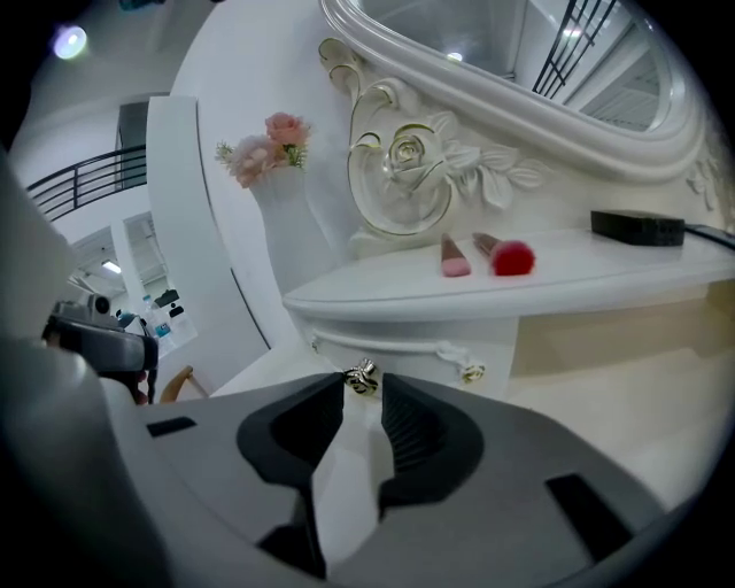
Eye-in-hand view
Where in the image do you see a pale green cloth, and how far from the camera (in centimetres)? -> I can't tell, because I don't see any pale green cloth.
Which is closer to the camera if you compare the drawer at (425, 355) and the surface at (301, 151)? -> the drawer at (425, 355)
